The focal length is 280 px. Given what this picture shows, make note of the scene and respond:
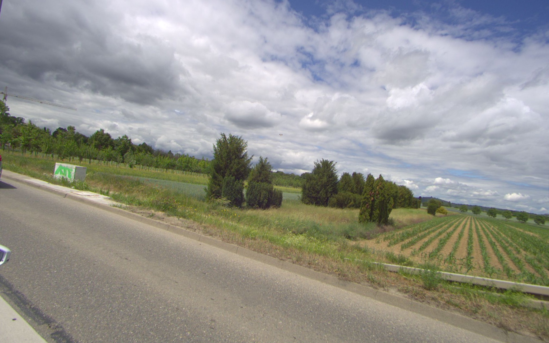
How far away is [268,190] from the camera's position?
71.0 feet

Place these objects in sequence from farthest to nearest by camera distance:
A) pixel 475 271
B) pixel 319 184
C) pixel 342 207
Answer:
1. pixel 342 207
2. pixel 319 184
3. pixel 475 271

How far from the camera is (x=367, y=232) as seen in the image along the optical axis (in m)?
17.8

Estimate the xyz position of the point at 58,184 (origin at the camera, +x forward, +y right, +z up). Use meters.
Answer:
(11.14, -8.59, -0.20)

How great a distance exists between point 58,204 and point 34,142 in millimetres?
58591

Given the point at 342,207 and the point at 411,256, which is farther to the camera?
the point at 342,207

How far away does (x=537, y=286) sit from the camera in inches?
417

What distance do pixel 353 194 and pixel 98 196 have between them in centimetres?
3258

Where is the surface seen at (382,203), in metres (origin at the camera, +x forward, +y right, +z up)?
(24.21, 9.12, -2.05)

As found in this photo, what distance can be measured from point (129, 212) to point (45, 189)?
4.87 m

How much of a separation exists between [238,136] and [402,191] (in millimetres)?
58767

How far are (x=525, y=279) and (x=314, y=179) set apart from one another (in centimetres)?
2159

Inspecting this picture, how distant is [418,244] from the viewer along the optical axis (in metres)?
18.6

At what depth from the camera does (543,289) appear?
390 inches

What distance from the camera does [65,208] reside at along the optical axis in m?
7.32

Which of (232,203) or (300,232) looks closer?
(300,232)

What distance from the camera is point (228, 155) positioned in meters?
20.7

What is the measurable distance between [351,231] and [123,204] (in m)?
12.3

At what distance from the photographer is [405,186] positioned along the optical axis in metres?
72.5

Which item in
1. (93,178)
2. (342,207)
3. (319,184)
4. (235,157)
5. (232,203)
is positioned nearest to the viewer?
(232,203)

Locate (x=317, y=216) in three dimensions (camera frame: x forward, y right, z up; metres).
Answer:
(20.35, 3.02, -2.61)

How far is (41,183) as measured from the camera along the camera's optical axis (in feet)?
35.6

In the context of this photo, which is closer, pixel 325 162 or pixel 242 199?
pixel 242 199
